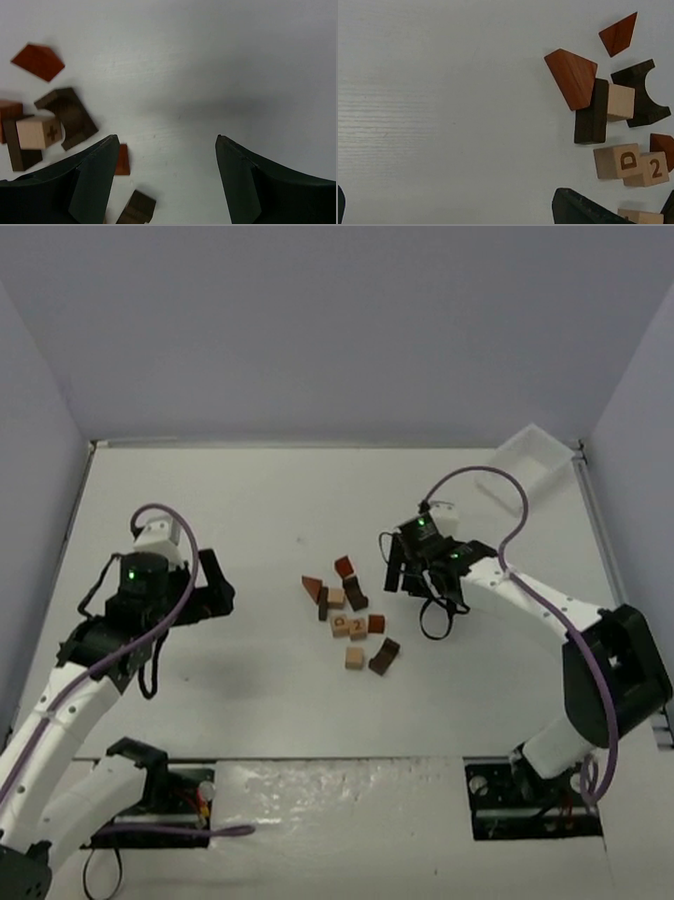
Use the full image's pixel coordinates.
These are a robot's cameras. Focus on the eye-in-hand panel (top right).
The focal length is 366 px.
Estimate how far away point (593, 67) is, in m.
0.33
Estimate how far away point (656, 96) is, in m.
0.39
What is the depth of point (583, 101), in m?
0.33
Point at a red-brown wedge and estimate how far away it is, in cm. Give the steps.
Position in the image: (571, 77)
Endpoints: (564, 50), (590, 100)
Span in pixels = √((590 − 564)² + (100 − 50)²) = 56 px
Real span ≈ 5.1 cm
Depth = focal length × real span / span in pixels = 366 × 5.1 / 56 = 33.3 cm
